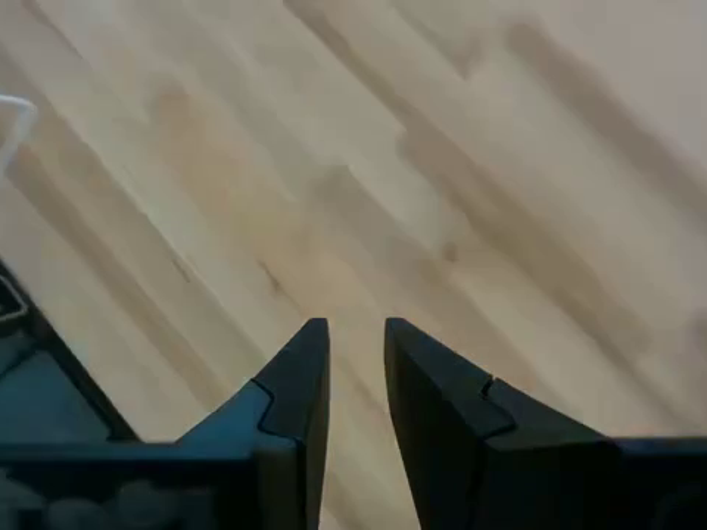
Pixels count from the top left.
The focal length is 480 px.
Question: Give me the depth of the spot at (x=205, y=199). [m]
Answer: About 0.341 metres.

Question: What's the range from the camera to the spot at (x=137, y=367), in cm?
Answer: About 37.8 centimetres.

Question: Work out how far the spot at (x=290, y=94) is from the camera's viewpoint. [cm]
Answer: About 31.3 centimetres.

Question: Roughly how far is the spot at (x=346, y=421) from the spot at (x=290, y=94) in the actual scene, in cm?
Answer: About 22.4 centimetres.

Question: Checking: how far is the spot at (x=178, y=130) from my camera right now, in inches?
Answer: About 13.4 inches.

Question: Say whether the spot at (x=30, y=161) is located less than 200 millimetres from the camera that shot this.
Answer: No.

